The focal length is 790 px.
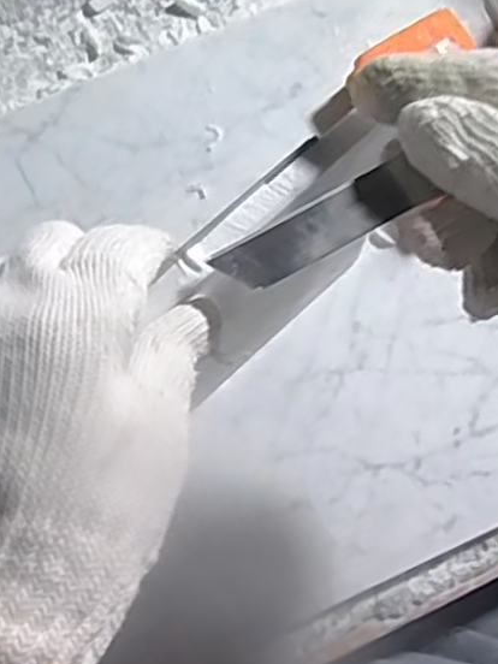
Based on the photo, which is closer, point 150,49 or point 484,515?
point 484,515

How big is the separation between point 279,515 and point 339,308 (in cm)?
11.1

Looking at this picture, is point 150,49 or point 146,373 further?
point 150,49

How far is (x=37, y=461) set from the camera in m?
0.19

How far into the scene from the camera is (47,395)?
0.20m

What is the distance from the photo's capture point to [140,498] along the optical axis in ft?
0.68

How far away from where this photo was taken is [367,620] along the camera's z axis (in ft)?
1.33

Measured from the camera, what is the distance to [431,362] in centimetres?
41.8

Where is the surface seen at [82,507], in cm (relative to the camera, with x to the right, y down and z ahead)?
(-4.2, 4.4, 19.7)

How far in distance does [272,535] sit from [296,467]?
36mm

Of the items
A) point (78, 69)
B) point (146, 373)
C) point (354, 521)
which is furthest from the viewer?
point (78, 69)

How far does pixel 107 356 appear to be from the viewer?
0.21m

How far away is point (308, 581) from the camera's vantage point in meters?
0.40

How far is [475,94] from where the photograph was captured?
0.25 metres

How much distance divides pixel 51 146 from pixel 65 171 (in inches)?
0.65

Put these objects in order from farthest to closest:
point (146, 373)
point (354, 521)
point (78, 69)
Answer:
point (78, 69) > point (354, 521) > point (146, 373)

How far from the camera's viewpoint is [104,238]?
8.90 inches

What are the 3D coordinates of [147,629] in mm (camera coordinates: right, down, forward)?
(-50, 147, 385)

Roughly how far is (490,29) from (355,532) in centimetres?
28.7

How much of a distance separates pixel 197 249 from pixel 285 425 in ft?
0.55

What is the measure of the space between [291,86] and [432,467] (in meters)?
0.22

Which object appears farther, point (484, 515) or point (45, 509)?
point (484, 515)

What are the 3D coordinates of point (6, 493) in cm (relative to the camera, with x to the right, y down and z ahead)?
(-6.1, 4.1, 19.5)
